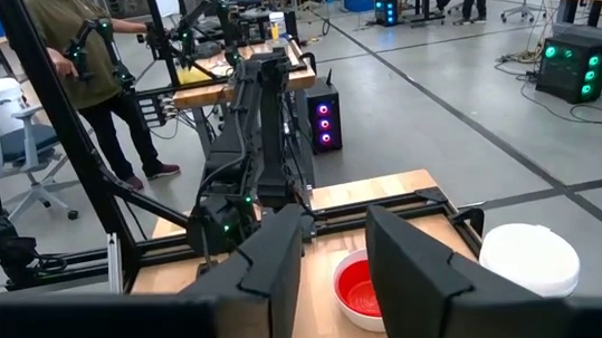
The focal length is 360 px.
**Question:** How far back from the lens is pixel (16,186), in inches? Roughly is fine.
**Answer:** Maybe 108 in.

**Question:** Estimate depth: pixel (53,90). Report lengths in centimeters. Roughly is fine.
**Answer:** 61 cm.

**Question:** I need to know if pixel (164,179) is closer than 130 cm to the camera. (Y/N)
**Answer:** N.

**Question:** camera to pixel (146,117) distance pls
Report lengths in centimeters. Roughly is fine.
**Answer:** Close to 203 cm.

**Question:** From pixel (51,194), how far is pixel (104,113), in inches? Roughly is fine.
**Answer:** That's roughly 31 in.

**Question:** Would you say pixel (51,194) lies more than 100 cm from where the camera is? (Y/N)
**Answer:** Y.

